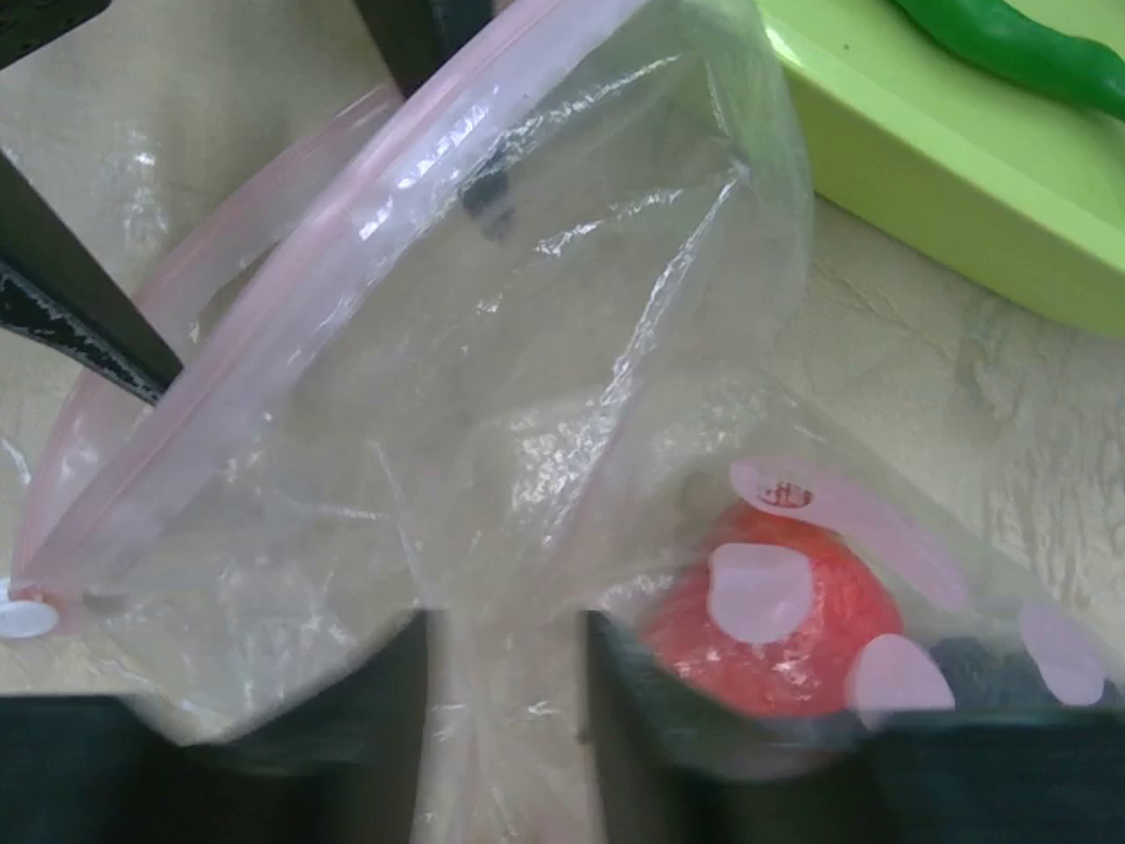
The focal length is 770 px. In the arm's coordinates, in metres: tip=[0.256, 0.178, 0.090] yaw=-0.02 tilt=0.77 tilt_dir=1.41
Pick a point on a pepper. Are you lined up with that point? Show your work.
Pepper: at (1062, 66)
Spot straight below the gripper: (470, 557)
Offset right in the image ~ 0.184 m
Offset up in the image ~ 0.152 m
Image right, in the arm's axes = (cos(yaw), sin(yaw)) = (cos(-0.02), sin(-0.02)) = (1.000, -0.020)
Image up, in the arm's axes = (-sin(yaw), cos(yaw)) = (0.020, 1.000)
Move = offset right * image right + offset up * image up = 0.184 * (1.000, -0.020) + 0.152 * (0.020, 1.000) = (0.187, 0.148) m
Goal = tip + move = (0.256, 0.178) + (0.187, 0.148) = (0.443, 0.326) m
Distance to move = sqrt(0.187**2 + 0.148**2) = 0.238 m
Lined up (within 0.02 m)? 0.238 >= 0.02, so no
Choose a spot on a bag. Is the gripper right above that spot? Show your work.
Bag: at (473, 427)
Spot straight below the gripper: (470, 557)
Offset right in the image ~ 0.001 m
Offset up in the image ~ 0.038 m
Image right, in the arm's axes = (cos(yaw), sin(yaw)) = (cos(-0.02), sin(-0.02)) = (1.000, -0.020)
Image up, in the arm's axes = (-sin(yaw), cos(yaw)) = (0.020, 1.000)
Move = offset right * image right + offset up * image up = 0.001 * (1.000, -0.020) + 0.038 * (0.020, 1.000) = (0.002, 0.038) m
Goal = tip + move = (0.256, 0.178) + (0.002, 0.038) = (0.258, 0.216) m
Distance to move = sqrt(0.002**2 + 0.038**2) = 0.038 m
Lined up (within 0.02 m)? 0.038 >= 0.02, so no
